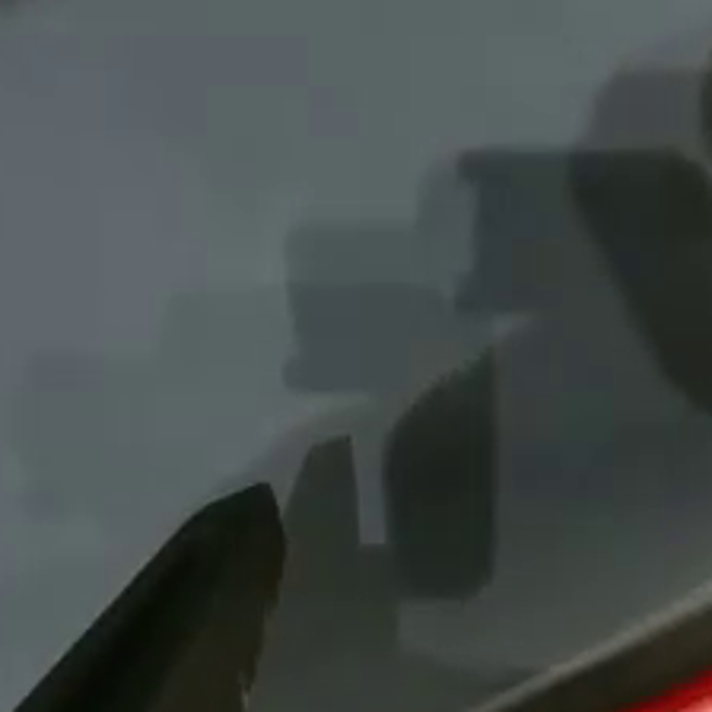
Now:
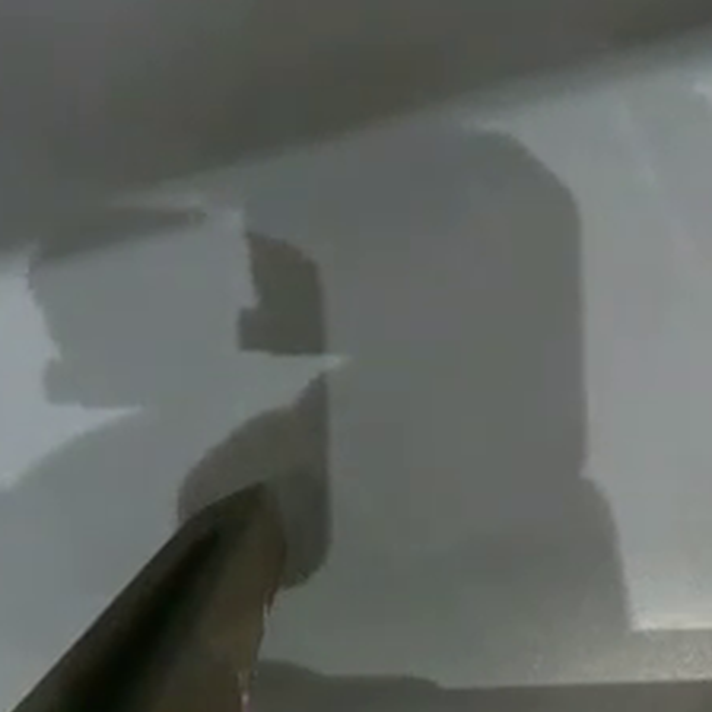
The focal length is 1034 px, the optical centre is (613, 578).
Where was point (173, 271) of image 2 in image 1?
[57, 39]
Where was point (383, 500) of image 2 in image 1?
[231, 189]
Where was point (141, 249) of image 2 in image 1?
[32, 26]
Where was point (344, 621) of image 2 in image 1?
[210, 287]
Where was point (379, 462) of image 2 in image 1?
[226, 159]
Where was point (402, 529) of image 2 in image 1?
[247, 209]
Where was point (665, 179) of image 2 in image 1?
out of view
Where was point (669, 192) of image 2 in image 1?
out of view
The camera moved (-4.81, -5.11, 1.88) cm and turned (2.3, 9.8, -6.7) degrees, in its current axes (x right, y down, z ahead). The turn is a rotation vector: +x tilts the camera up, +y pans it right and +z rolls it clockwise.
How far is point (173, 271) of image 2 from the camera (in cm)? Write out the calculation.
In image 1: (57, 39)
Lens distortion: too large to triangulate
Depth ~ 12.7 cm
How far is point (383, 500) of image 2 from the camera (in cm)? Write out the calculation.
In image 1: (231, 189)
Lens distortion: small
Without the rotation = (231, 189) rotated by (-2.3, -9.8, 6.7) degrees = (73, 152)
Shift in y = 152 - 500 = -348 px
Pixels from centre = 152 - 578 = -426 px
Depth = (focal length * move down - pixels from centre * move ahead) / shift = (1034 * (-5.11) - (-426) * 1.88) / (-348) = (-5283.74 - (-800.88)) / (-348) = -4482.86 / (-348) = 12.9 cm
